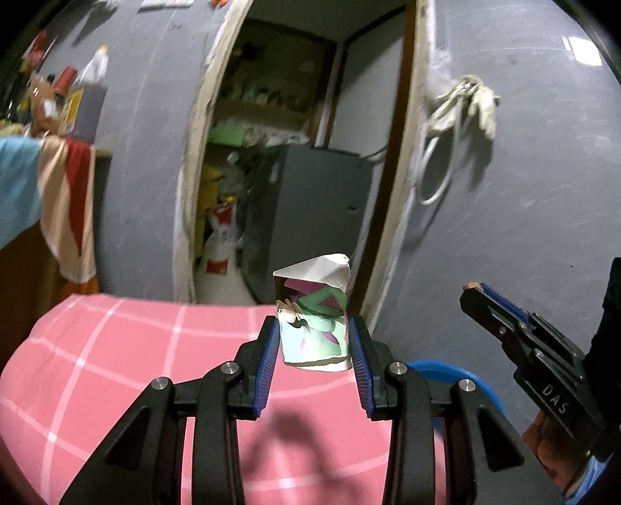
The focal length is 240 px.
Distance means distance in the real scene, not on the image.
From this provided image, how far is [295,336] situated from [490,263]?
2.445ft

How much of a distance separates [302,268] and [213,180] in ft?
4.86

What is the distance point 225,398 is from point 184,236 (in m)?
0.61

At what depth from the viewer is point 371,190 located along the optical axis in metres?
1.20

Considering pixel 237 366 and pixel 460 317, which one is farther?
pixel 460 317

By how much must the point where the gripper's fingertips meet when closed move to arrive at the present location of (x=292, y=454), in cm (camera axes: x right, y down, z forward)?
(-1.7, 12.9, 2.2)

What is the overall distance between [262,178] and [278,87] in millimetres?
1042

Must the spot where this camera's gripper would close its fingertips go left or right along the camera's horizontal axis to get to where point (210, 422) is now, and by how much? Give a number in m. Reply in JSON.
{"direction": "left", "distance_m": 0.028}

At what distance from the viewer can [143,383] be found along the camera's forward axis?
0.579ft

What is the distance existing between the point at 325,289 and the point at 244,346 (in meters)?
0.05

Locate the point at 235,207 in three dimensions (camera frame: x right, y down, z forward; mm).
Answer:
(-514, -365, 1519)

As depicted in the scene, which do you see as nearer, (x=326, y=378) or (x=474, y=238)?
(x=326, y=378)

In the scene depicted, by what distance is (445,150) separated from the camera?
70.4cm

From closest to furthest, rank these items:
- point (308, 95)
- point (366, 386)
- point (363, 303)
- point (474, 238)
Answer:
point (366, 386) → point (474, 238) → point (363, 303) → point (308, 95)

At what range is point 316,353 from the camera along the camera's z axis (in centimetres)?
11.5

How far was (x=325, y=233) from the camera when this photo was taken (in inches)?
45.54

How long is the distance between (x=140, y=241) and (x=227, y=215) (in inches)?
38.59

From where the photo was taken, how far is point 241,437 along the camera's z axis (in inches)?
6.32

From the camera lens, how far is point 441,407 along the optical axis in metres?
0.06

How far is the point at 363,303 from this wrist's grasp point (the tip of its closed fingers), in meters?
0.89

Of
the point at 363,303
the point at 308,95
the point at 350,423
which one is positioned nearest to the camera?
the point at 350,423

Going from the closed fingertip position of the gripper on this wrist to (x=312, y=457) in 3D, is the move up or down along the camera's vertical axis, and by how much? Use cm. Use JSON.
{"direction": "down", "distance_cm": 13.2}

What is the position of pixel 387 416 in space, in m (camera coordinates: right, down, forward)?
(0.025, 0.052, 0.066)

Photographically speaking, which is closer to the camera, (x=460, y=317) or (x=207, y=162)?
(x=460, y=317)

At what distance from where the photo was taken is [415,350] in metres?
0.86

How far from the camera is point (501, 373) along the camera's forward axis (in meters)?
0.50

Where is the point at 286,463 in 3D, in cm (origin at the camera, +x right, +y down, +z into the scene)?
(-2.1, 16.6, 14.3)
